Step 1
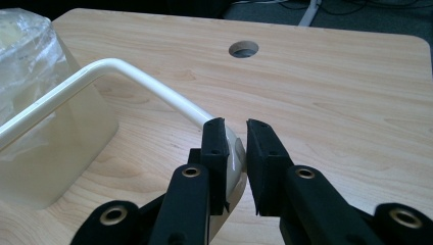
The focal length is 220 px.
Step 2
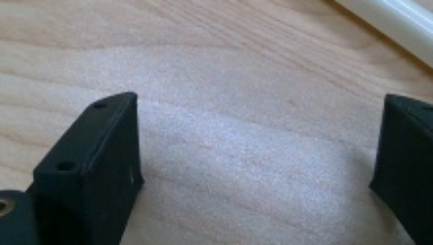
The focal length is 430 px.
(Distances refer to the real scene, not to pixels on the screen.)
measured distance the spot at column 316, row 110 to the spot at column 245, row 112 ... 1.9 cm
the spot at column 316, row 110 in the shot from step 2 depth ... 11.7 cm
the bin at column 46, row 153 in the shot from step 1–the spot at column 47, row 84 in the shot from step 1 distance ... 7.5 cm
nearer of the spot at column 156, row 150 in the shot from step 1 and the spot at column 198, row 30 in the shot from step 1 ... the spot at column 156, row 150 in the shot from step 1
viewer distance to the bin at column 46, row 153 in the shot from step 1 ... 22.3 cm
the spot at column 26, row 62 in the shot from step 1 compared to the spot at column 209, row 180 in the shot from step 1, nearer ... the spot at column 209, row 180 in the shot from step 1
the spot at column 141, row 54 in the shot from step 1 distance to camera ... 41.3 cm
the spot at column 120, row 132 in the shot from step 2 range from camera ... 8.0 cm
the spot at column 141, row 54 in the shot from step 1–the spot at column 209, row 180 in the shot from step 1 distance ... 39.8 cm
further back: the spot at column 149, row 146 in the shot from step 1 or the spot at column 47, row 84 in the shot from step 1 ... the spot at column 149, row 146 in the shot from step 1
